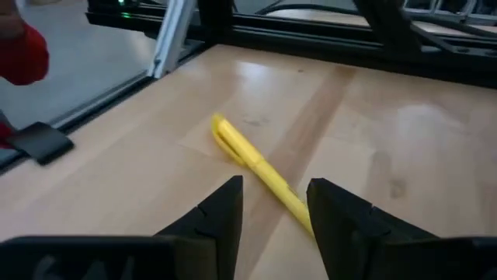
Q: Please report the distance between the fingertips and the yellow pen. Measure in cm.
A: 6.7 centimeters.
